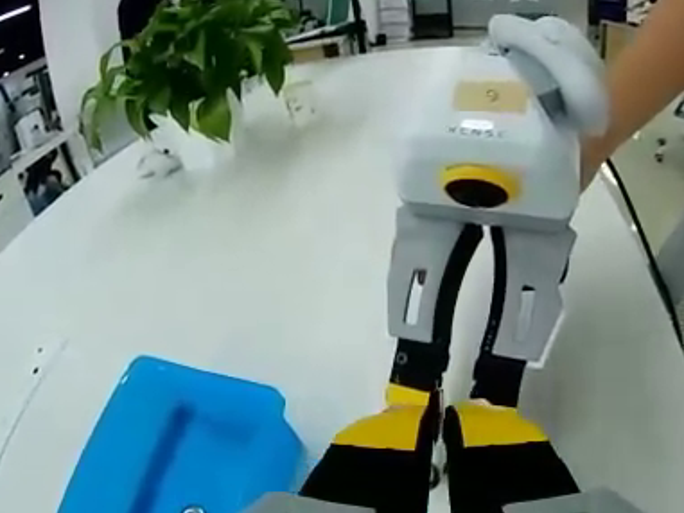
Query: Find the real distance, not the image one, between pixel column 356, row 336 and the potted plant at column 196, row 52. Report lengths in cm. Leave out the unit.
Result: 41.5
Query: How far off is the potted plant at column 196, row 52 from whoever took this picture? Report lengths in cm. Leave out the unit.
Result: 42.8
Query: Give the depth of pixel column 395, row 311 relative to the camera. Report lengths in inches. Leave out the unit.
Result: 7.0
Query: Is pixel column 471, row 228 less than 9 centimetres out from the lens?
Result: No.
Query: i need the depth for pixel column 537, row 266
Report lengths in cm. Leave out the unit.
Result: 15.4
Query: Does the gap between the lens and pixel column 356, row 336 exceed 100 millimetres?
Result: Yes.
